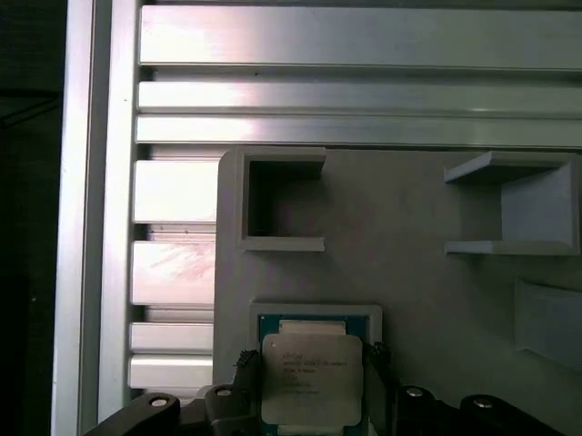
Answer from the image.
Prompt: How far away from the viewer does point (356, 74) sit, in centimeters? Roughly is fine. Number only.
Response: 18

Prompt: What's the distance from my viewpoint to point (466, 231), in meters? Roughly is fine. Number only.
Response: 0.17

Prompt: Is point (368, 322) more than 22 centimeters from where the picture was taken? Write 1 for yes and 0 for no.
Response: 0

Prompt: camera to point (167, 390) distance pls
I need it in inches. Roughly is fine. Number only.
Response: 7

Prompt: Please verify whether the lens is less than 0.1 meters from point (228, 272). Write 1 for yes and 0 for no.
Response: 0

